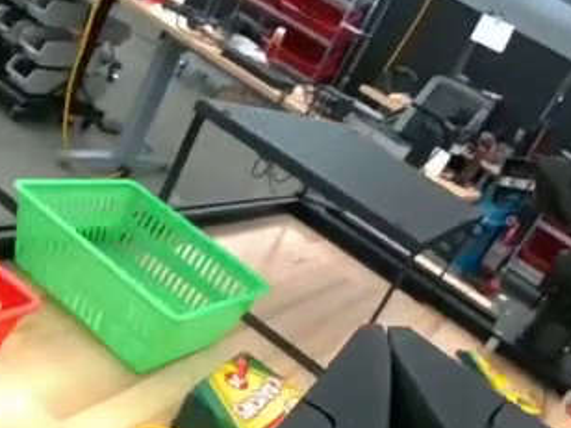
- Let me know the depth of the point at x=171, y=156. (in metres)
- The depth is 3.316 metres.
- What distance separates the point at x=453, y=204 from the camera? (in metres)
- The point at x=453, y=204 sits about 0.621 metres away.
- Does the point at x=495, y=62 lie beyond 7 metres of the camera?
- No.
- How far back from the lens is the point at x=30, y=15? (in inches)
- Estimated at 114.1 inches.
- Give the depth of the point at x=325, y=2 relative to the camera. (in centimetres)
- 465.4 centimetres from the camera.
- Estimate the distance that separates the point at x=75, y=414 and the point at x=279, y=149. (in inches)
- I'd say 9.5 inches.
